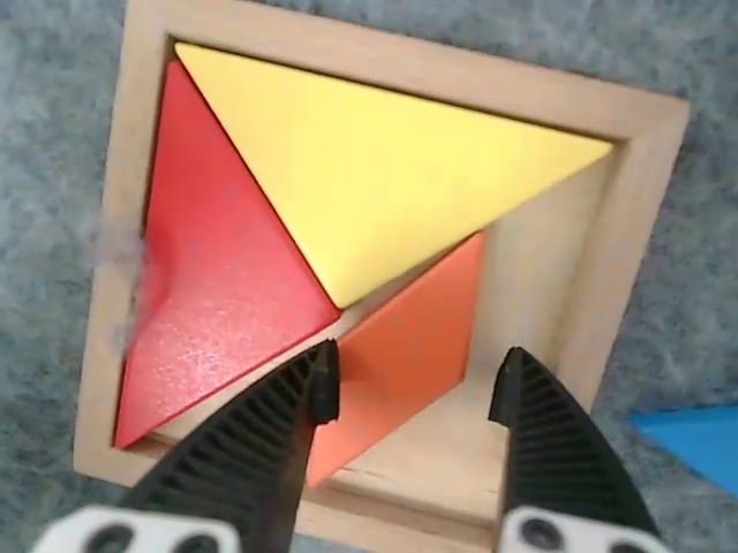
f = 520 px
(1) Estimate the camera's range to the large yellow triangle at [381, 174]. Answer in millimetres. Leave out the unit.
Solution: 113
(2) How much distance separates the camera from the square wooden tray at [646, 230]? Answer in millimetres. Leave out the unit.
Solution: 110
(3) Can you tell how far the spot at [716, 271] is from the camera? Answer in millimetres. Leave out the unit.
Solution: 119
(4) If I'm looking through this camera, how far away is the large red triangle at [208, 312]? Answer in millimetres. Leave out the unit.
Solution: 122
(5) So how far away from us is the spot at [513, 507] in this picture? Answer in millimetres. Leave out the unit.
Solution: 78
